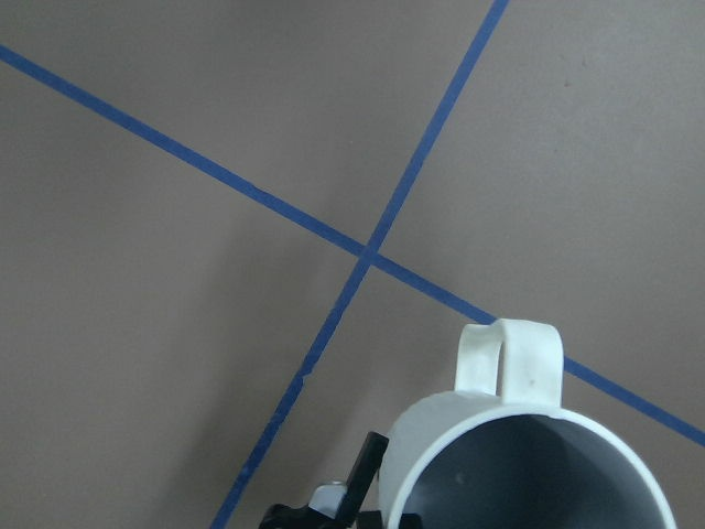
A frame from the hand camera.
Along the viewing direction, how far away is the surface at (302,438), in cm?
38.2

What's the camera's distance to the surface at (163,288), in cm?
37.8

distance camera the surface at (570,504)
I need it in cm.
20.1

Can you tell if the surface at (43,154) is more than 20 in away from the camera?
no

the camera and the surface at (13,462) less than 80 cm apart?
yes

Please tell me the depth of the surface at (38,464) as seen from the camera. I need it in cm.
37.5

